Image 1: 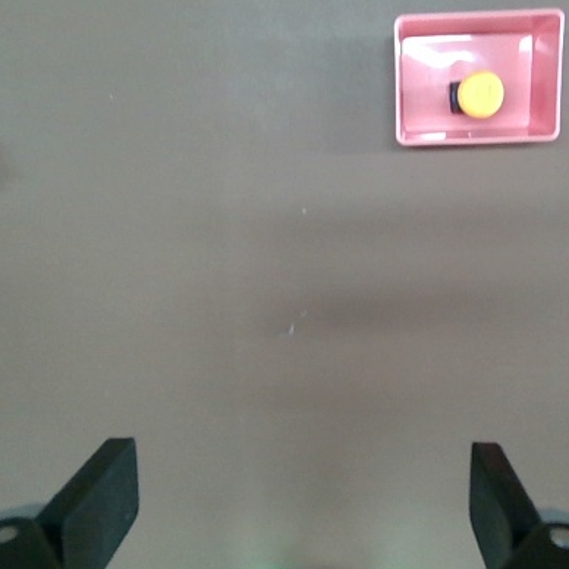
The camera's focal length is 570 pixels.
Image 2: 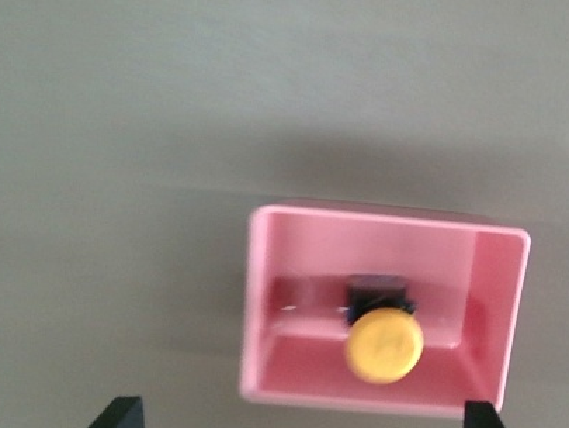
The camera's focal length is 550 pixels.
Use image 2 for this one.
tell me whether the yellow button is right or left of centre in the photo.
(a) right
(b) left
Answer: (a)
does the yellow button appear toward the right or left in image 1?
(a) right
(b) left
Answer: (a)
